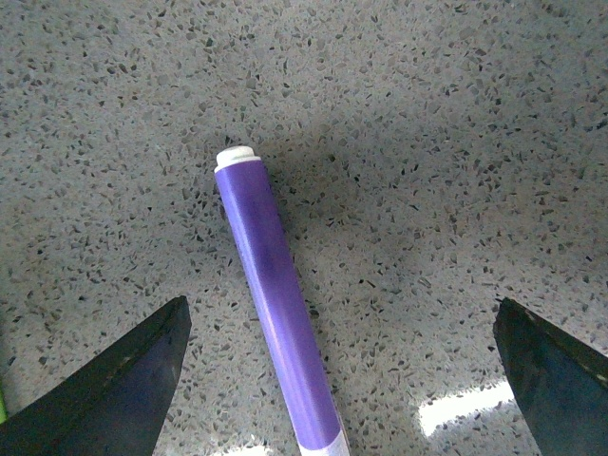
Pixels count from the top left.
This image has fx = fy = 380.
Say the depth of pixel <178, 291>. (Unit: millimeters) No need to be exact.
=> Estimated at 129mm.
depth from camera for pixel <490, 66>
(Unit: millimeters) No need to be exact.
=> Around 123mm.
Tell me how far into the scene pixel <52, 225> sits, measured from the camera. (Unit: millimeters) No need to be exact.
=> 128mm or so.
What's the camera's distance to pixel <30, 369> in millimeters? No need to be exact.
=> 130mm from the camera.
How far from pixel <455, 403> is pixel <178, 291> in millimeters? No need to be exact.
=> About 102mm.
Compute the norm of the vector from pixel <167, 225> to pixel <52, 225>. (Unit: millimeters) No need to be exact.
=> About 40mm.
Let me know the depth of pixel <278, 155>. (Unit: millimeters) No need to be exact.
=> Roughly 126mm.
